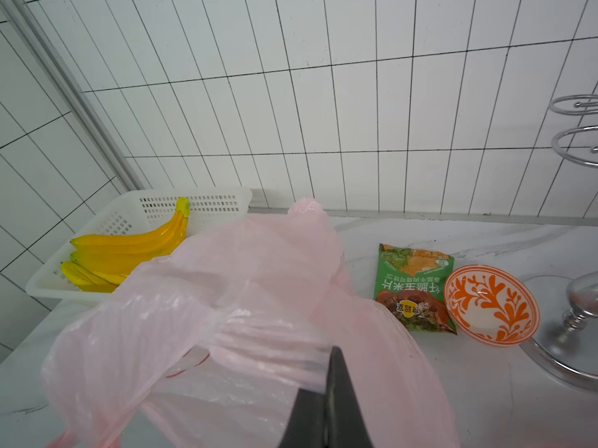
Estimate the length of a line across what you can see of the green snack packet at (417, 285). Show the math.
Actual size ≈ 13.6 cm
Opposite edges: (414, 330), (420, 250)
Size in pixels = √((420 − 414)² + (330 − 250)²) = 80 px
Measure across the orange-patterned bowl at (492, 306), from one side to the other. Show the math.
Actual size ≈ 10.2 cm
Opposite edges: (471, 336), (511, 275)
Size in pixels = √((511 − 471)² + (336 − 275)²) = 73 px
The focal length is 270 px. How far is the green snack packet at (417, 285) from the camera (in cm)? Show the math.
Depth = focal length × actual size ÷ size in pixels = 270 × 13.6 ÷ 80 = 45.9 cm
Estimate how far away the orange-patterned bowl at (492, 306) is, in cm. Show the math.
Depth = focal length × actual size ÷ size in pixels = 270 × 10.2 ÷ 73 = 37.7 cm
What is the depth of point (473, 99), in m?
0.47
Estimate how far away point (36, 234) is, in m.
0.58
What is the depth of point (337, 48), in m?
0.46
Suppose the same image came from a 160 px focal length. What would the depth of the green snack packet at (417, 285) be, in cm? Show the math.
Depth = focal length × actual size ÷ size in pixels = 160 × 13.6 ÷ 80 = 27.2 cm
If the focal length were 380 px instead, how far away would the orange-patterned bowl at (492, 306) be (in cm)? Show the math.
Depth = focal length × actual size ÷ size in pixels = 380 × 10.2 ÷ 73 = 53.1 cm
